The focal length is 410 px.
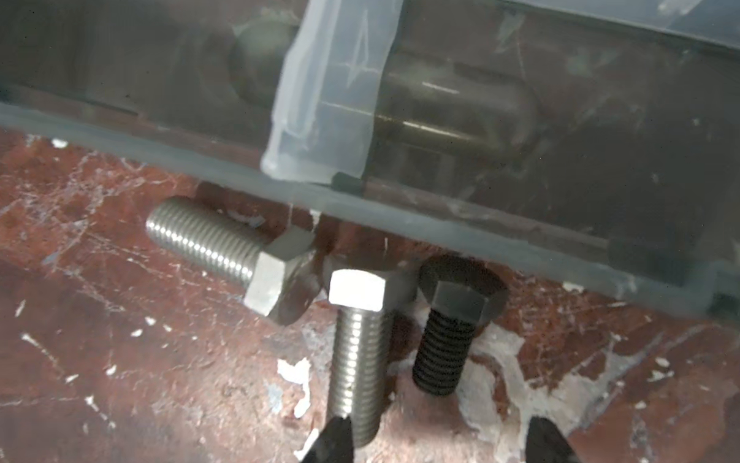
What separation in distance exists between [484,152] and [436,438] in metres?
0.081

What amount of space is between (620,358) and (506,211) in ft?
0.169

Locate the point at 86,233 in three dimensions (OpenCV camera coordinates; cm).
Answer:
(-9.1, 0.0, 15.4)

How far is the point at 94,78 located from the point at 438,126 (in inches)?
4.48

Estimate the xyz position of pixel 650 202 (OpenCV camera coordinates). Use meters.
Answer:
(0.080, -0.008, 0.107)

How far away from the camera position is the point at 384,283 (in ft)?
0.344

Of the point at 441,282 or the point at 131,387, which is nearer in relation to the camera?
the point at 441,282

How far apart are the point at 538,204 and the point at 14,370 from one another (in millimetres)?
180

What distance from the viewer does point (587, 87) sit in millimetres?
110

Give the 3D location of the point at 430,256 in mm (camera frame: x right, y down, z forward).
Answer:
(19, 7, 125)

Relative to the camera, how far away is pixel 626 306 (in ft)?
0.365

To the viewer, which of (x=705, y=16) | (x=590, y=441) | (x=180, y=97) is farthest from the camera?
(x=180, y=97)

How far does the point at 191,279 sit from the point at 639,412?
0.142 metres

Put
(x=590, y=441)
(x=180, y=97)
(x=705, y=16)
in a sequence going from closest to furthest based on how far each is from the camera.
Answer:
(x=705, y=16), (x=590, y=441), (x=180, y=97)

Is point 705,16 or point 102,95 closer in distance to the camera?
point 705,16

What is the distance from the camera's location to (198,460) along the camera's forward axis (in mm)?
148

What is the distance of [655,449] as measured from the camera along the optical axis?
11.2cm

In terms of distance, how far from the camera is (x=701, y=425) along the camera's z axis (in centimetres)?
10.8

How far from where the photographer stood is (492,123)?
11.7 centimetres

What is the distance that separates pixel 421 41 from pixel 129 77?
0.314 ft

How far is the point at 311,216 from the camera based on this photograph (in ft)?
0.438

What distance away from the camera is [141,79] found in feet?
0.474

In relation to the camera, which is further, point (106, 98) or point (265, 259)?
point (106, 98)
